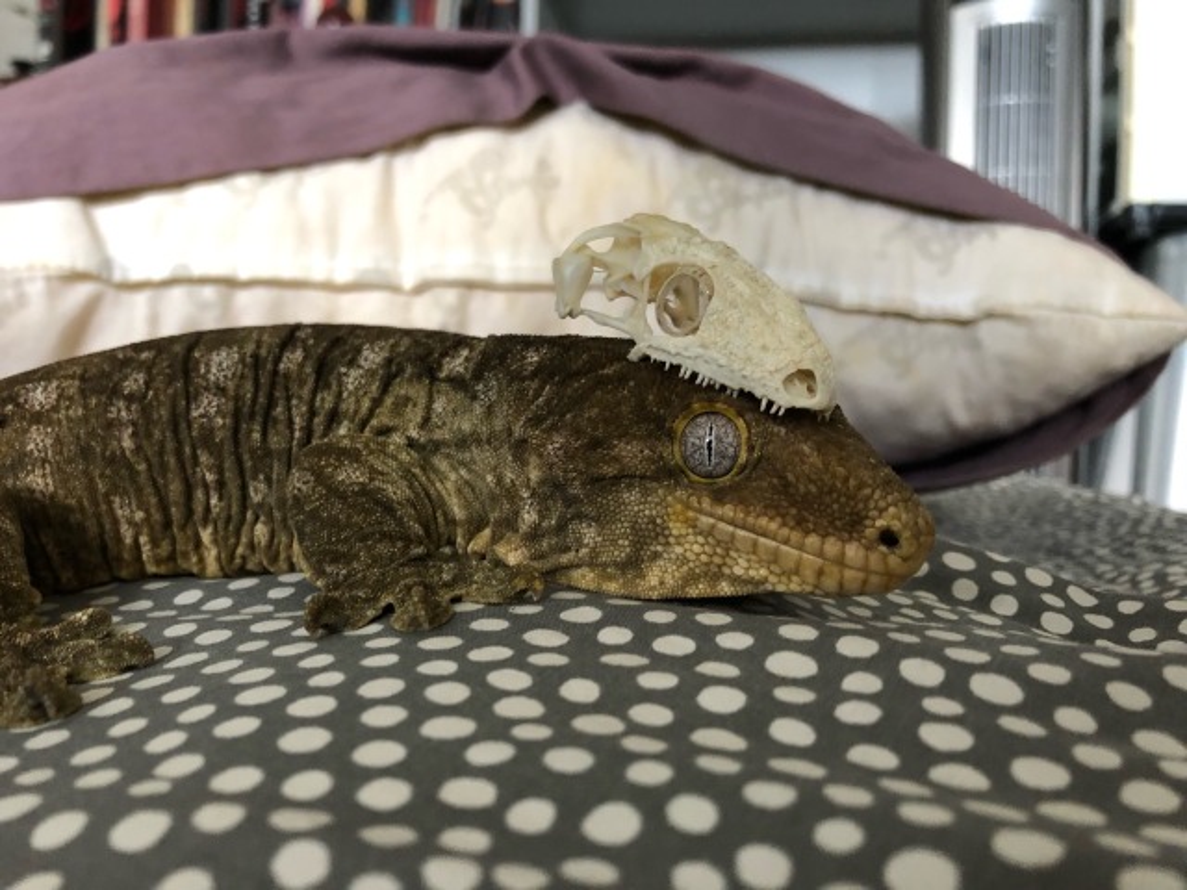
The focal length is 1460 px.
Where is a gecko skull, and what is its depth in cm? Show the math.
Pixel: (698, 310)
Edges: (572, 243), (831, 384)
Apparent size = √((831 − 572)² + (384 − 243)²) = 295 px
Real size ≈ 4.0 cm
Depth = focal length × real size / apparent size = 1460 × 4.0 / 295 = 19.8 cm
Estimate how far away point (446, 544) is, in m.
0.216
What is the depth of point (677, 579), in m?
0.199
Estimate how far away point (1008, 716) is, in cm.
16.1
